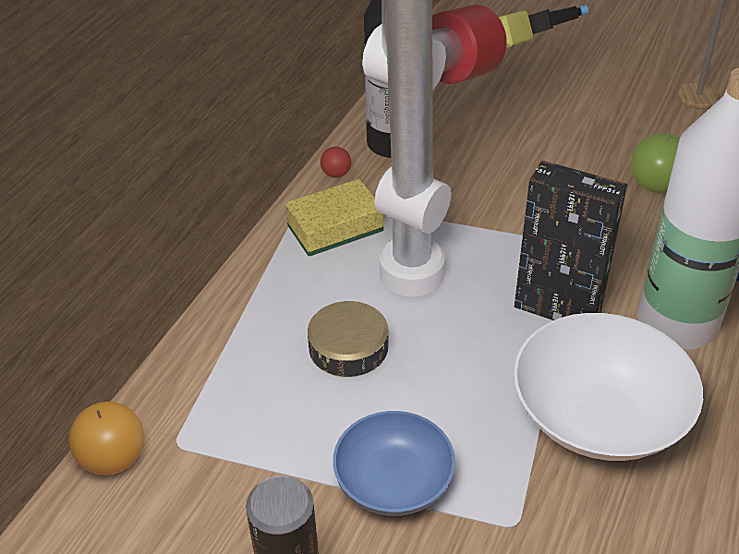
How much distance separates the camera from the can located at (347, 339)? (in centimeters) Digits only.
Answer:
103.3
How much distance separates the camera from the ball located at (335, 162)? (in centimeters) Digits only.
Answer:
125.7
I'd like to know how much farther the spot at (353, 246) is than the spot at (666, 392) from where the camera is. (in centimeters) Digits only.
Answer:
19.5
